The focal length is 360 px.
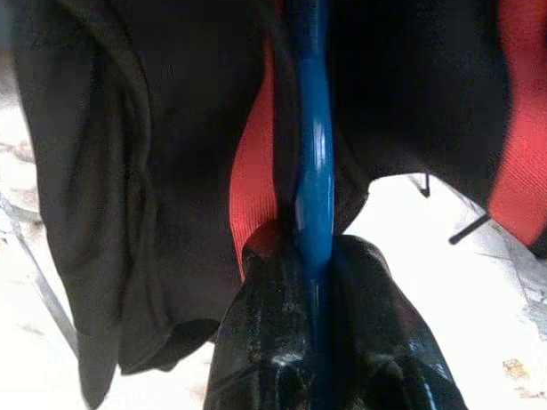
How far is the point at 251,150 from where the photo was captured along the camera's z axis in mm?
98

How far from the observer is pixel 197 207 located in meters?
0.12

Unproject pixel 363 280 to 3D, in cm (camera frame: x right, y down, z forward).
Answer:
(1.7, 1.5, 6.9)

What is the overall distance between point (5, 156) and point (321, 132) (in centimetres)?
115.6

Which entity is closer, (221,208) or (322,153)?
(322,153)

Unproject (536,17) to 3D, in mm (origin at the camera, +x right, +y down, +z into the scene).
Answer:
(46, -33, 63)

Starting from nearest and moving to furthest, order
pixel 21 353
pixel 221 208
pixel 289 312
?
pixel 289 312 → pixel 221 208 → pixel 21 353

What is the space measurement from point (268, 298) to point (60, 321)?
74.4 centimetres

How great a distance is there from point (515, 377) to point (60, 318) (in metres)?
1.04

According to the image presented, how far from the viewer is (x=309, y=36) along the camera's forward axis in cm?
8.1

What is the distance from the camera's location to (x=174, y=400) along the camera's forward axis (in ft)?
2.38

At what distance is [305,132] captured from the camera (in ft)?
0.26

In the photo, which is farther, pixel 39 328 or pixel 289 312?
pixel 39 328

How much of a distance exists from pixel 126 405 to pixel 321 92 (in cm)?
81.3

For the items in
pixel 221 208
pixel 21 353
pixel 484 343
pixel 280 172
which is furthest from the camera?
pixel 484 343

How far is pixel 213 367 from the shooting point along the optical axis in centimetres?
6.1

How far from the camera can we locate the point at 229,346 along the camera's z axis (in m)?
0.06

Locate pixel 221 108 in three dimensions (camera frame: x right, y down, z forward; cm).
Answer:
(-1.4, -2.7, 10.0)

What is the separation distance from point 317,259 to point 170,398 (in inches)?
30.71

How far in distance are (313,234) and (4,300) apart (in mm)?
936

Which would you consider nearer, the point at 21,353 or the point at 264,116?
the point at 264,116

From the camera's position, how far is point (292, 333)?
0.06 metres

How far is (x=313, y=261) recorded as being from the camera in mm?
80
